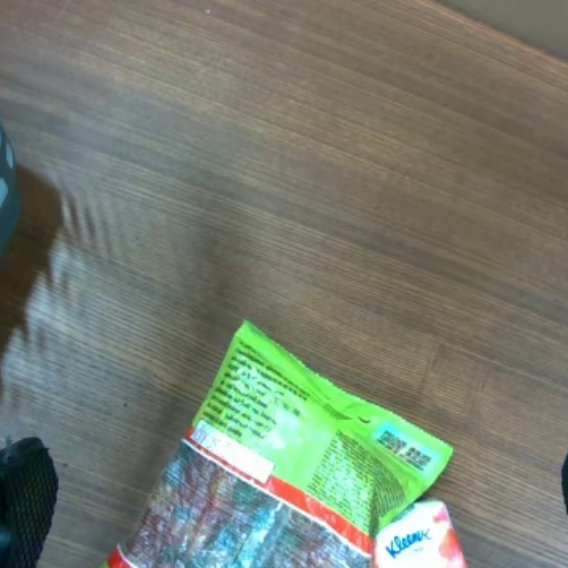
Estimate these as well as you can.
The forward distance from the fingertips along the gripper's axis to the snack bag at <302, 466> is 5 inches.
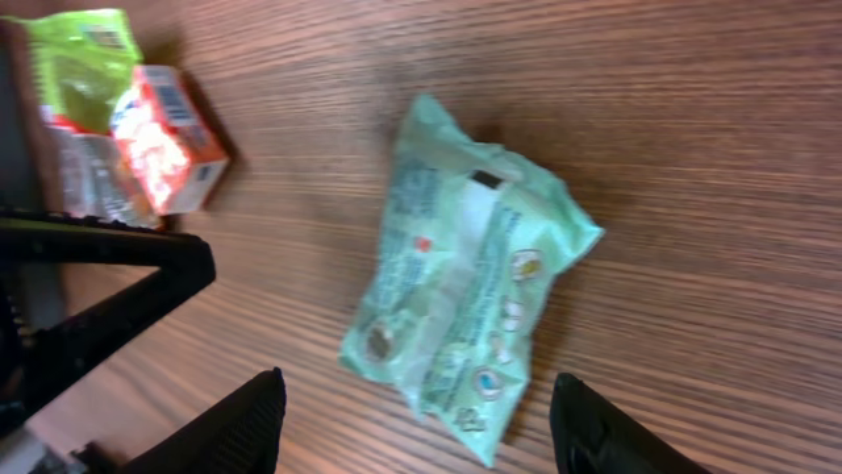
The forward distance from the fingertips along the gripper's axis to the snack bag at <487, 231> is 2 inches.
